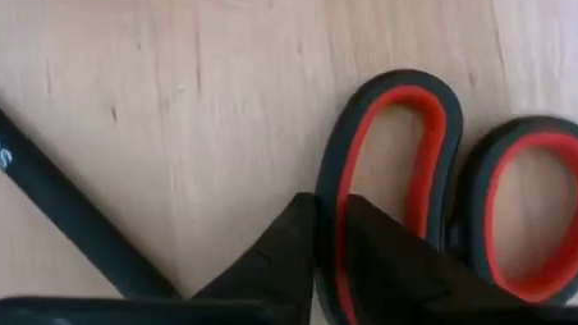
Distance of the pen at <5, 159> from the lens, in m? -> 0.086 metres.
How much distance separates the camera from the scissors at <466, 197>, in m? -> 0.090 metres.
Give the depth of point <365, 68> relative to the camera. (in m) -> 0.092 metres.
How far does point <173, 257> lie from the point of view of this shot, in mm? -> 92 millimetres.
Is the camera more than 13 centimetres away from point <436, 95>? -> No.
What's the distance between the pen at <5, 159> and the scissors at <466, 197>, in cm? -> 9.8 centimetres.
